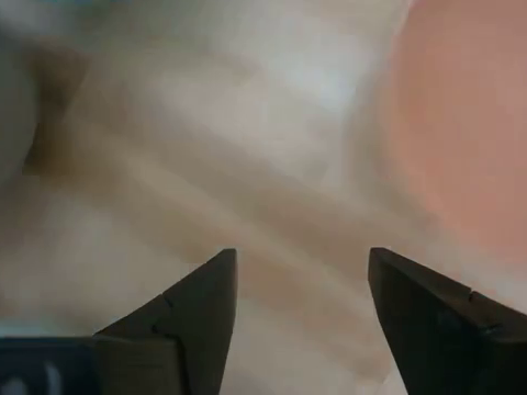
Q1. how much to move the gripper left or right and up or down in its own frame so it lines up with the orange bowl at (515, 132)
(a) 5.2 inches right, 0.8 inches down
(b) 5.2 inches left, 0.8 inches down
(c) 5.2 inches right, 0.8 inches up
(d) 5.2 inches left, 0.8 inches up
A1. c

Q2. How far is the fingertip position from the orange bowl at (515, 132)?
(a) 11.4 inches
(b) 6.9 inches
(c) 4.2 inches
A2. b

